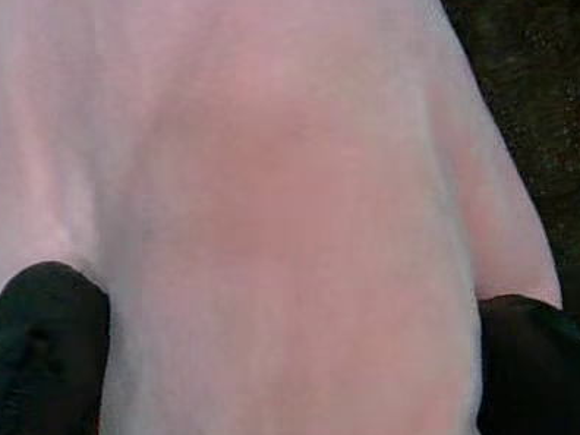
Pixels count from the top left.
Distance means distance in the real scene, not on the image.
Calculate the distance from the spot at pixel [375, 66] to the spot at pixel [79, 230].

I'd say 2.0 inches.

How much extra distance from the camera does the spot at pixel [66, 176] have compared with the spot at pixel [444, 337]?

by 1.1 inches

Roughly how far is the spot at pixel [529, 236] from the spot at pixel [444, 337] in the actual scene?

I'd say 1.6 inches.

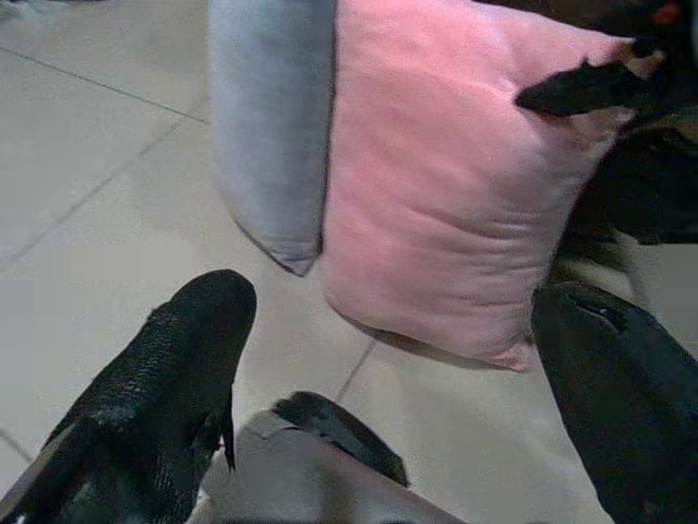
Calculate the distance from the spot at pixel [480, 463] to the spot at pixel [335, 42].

I'd say 18.7 inches.

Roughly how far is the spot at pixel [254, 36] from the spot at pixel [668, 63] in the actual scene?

I'd say 14.0 inches.

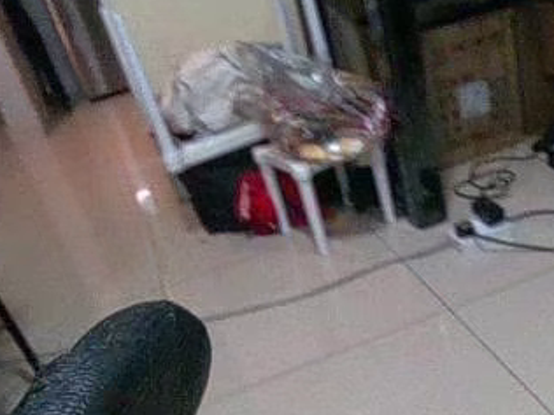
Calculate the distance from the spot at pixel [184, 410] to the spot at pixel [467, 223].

I'd say 60.2 inches.

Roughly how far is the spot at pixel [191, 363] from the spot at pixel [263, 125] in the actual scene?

I'd say 64.2 inches.

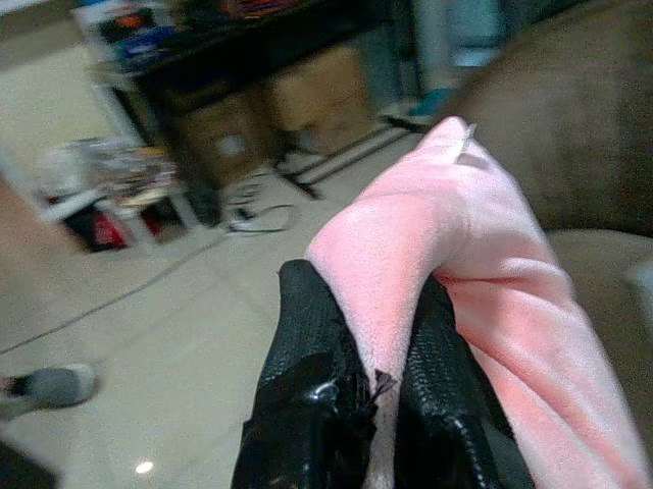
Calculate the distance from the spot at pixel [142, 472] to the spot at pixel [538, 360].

I'd say 44.4 inches.

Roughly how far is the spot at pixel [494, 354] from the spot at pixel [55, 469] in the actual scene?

I'd say 51.5 inches.

